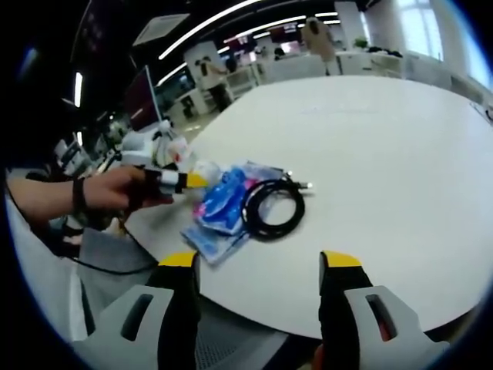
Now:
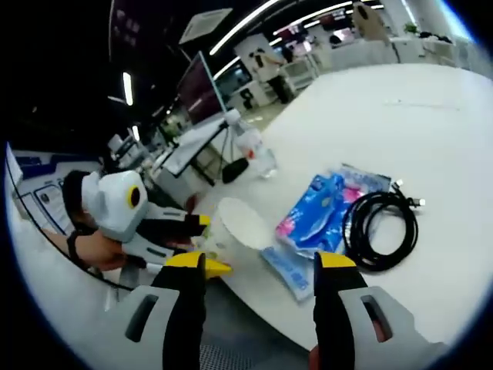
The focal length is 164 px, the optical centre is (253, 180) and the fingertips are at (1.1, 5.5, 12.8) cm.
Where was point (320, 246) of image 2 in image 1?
[224, 222]
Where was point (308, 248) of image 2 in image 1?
[213, 222]
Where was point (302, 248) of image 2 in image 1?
[208, 222]
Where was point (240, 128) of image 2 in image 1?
[170, 136]
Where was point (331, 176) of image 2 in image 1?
[232, 170]
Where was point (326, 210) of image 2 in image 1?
[227, 195]
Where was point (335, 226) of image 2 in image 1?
[235, 207]
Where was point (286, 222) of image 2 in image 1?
[200, 207]
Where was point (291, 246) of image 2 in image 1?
[201, 222]
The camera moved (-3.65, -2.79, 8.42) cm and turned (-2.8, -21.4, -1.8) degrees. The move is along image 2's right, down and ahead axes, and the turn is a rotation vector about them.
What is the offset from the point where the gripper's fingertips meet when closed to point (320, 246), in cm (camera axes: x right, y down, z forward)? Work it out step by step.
Match in image 1: (224, 222)
Lens distortion: too large to triangulate
Estimated depth ≈ 18.3 cm
Right of the camera ≈ 8.3 cm
Down from the camera ≈ 8.3 cm
From the fingertips = (right, down, depth) − fingertips = (8.3, 8.3, 18.3) − (1.1, 5.5, 12.8) = (7.2, 2.8, 5.5) cm
Is that point where the fingertips would close? no
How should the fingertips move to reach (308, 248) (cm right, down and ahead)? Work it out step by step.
Match in image 1: (213, 222)
Lens distortion: too large to triangulate
Estimated depth ≈ 18.1 cm
Right of the camera ≈ 6.7 cm
Down from the camera ≈ 8.3 cm
From the fingertips = (right, down, depth) − fingertips = (6.7, 8.3, 18.1) − (1.1, 5.5, 12.8) = (5.6, 2.8, 5.3) cm
Is that point where the fingertips would close? no
